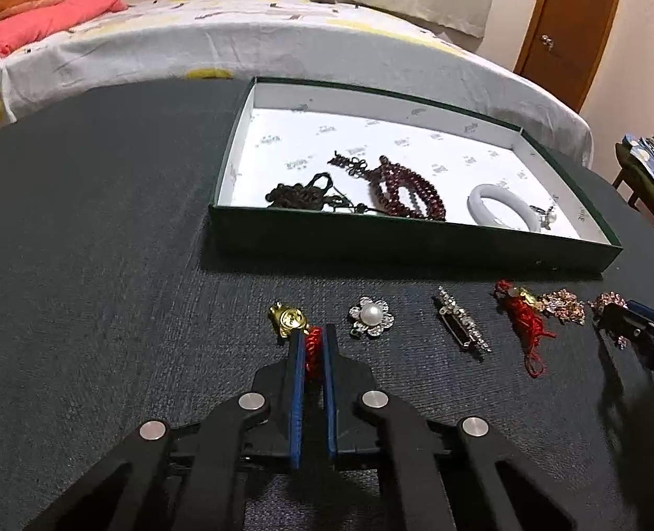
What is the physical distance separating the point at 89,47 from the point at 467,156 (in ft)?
2.102

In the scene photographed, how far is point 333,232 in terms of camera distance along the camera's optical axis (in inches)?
6.01

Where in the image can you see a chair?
(647, 184)

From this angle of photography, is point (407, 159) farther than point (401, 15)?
No

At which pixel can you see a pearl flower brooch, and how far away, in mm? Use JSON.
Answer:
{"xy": [371, 317], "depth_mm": 148}

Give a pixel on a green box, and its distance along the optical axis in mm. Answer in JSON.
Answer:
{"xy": [415, 245], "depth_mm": 166}

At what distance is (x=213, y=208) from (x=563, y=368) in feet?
0.708

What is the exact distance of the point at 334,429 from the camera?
68 mm

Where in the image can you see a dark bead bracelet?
[297,194]

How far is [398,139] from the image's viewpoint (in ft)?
0.953

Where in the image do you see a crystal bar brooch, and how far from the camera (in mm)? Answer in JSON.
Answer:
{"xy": [462, 327], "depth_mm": 153}

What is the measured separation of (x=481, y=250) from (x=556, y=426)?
0.113 m

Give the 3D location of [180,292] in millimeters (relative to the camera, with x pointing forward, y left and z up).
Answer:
(145, 71, -13)

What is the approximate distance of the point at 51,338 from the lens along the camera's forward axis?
0.111 meters

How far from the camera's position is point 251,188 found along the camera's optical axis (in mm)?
202

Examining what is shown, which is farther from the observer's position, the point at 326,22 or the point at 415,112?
the point at 326,22

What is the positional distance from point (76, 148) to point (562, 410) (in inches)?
16.80

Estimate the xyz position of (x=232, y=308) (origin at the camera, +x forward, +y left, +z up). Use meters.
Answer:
(0.145, 0.044, -0.020)

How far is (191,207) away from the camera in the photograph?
18.7 cm

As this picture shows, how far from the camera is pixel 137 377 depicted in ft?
0.370

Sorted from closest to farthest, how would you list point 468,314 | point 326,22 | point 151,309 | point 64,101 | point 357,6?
point 151,309 < point 468,314 < point 64,101 < point 326,22 < point 357,6

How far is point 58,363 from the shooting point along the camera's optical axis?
105mm

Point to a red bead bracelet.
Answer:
(407,188)
